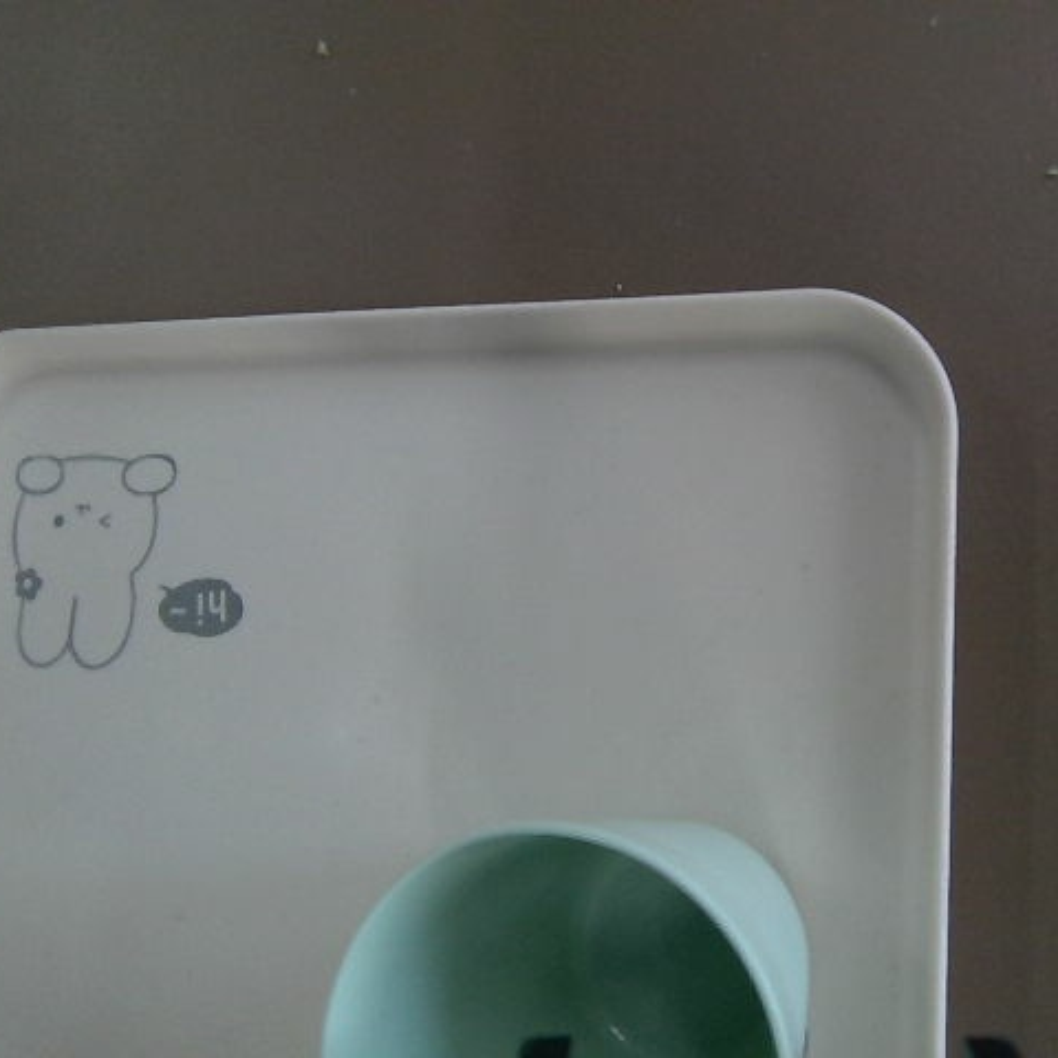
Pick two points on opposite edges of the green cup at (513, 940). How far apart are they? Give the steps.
Actual size ≈ 9.4 cm
Opposite edges: (353, 940), (805, 940)
Size in the image = 805 − 353 = 452 px
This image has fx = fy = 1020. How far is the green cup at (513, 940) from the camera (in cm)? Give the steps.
Depth = focal length × actual size ÷ size in the image = 1020 × 9.4 ÷ 452 = 21.2 cm
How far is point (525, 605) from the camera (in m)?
0.258
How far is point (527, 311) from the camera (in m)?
0.267
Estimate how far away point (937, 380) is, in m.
0.235
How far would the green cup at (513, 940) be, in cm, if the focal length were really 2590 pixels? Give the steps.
Depth = focal length × actual size ÷ size in the image = 2590 × 9.4 ÷ 452 = 53.9 cm
